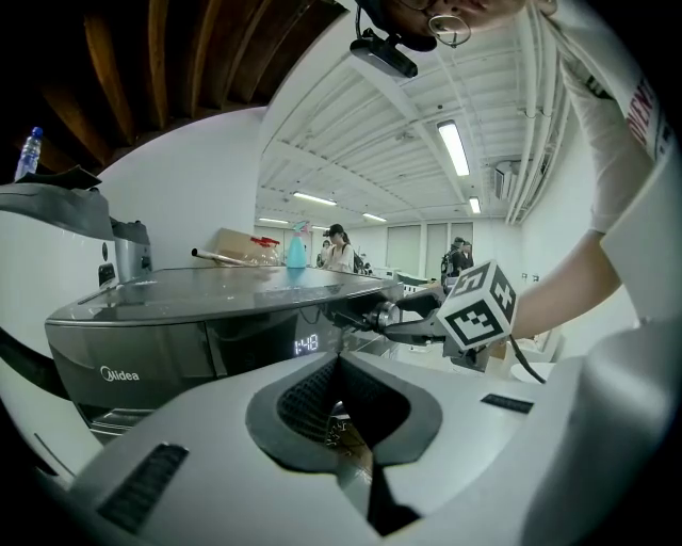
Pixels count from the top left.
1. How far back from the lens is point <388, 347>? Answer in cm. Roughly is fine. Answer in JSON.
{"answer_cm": 33}
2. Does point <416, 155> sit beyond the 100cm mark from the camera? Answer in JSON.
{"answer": true}
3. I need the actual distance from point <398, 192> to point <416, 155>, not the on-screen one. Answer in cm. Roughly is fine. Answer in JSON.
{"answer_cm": 156}
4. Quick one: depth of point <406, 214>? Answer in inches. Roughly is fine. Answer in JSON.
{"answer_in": 171}
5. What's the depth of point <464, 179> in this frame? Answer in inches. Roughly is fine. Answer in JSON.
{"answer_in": 96}
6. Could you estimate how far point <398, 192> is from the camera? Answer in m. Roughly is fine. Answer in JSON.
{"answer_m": 3.63}
